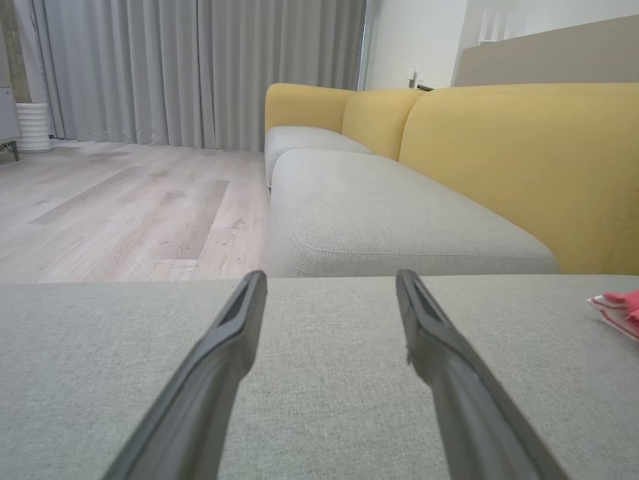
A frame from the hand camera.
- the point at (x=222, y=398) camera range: 0.068 m
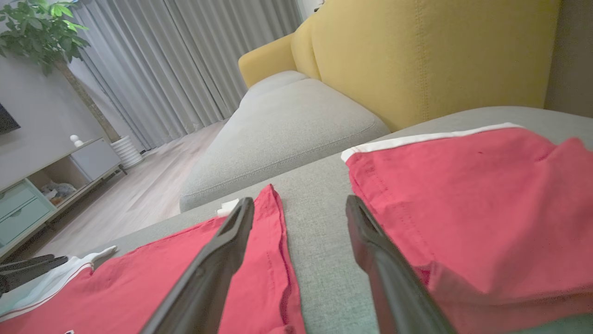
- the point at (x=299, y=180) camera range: 0.323 m
